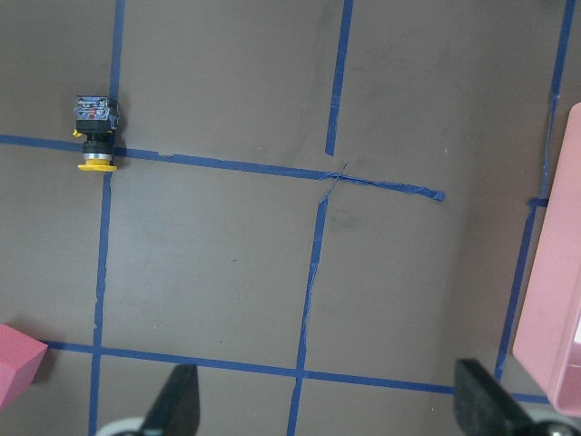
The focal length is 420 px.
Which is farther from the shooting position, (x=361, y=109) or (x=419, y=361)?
(x=419, y=361)

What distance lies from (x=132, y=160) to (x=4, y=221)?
16.4cm

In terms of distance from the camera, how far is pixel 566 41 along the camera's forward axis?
44.7 cm

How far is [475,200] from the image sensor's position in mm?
471

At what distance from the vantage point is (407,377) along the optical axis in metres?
0.500

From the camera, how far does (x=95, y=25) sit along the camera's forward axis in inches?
17.69

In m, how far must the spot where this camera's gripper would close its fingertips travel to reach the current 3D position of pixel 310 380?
0.367

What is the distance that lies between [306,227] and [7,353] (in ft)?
1.160

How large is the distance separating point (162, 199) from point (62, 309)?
0.178 metres

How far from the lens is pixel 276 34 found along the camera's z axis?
0.449 metres

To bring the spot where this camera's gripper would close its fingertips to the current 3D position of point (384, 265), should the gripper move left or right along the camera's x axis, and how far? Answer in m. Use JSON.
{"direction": "right", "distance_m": 0.094}

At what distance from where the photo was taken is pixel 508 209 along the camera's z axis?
47.2 cm

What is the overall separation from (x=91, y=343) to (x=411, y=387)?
0.384m

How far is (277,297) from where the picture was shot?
19.21 inches

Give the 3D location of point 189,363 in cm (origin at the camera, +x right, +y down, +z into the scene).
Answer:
(-12.1, 17.1, 50.0)

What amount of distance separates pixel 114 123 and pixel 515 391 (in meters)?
0.553

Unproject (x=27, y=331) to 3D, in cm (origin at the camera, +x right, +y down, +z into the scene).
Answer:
(-31.2, 13.2, 49.7)

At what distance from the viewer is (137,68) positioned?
0.456 m

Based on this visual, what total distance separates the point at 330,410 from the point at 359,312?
126 mm

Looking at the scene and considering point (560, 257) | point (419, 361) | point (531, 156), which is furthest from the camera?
point (419, 361)

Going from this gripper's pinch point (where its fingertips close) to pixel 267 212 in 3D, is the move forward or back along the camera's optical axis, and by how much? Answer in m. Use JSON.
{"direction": "forward", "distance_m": 0.314}

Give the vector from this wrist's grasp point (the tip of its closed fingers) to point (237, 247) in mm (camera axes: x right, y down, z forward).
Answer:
(-74, -26, 320)

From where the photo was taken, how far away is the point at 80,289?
489 mm

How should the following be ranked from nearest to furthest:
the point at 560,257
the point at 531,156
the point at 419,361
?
1. the point at 560,257
2. the point at 531,156
3. the point at 419,361

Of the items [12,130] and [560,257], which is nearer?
[560,257]

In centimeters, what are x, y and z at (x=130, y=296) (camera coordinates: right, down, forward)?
(-18.7, 9.0, 49.0)
